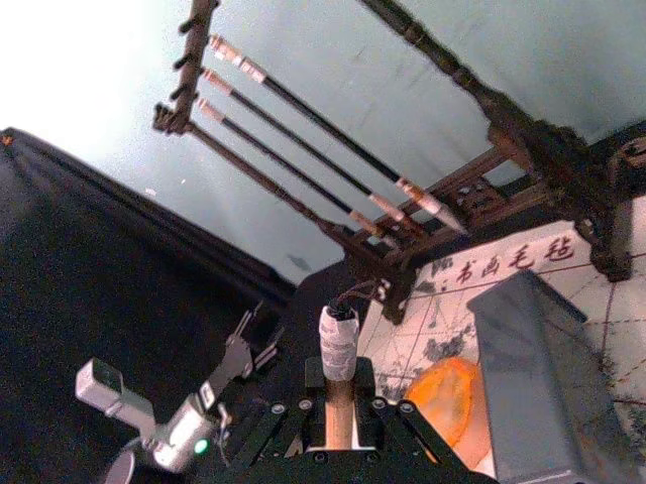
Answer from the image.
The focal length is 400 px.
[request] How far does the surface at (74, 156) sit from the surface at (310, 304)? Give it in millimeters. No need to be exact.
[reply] 720 mm
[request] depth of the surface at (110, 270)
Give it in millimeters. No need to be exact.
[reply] 961 mm
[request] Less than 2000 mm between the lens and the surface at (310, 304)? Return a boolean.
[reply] true
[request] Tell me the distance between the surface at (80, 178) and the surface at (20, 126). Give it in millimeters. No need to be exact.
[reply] 199 mm
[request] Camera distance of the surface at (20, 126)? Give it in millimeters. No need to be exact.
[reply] 992 mm
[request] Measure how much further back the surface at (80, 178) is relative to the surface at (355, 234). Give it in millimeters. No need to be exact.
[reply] 544 mm
